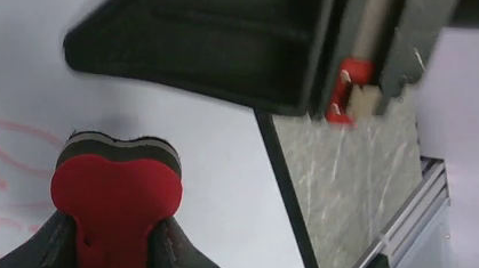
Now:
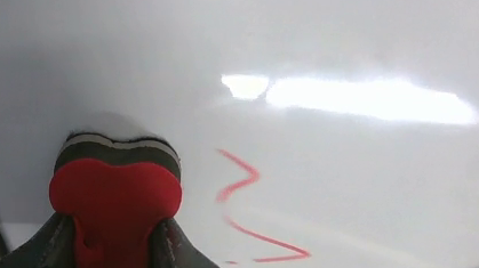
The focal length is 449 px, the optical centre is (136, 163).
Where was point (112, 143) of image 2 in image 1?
moved
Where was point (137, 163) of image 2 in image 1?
moved
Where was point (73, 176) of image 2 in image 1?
moved
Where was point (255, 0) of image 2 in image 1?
out of view
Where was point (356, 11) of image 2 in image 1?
out of view
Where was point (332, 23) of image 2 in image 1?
out of view
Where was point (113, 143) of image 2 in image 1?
moved
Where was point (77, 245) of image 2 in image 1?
on the gripper
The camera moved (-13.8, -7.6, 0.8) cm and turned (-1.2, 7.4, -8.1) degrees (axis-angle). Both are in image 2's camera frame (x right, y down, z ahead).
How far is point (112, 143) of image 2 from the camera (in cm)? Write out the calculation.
Match in image 1: it moved, so can't triangulate
Estimated depth ≈ 12.9 cm
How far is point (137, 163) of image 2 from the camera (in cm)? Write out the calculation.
Match in image 1: it moved, so can't triangulate
Estimated depth ≈ 12.0 cm
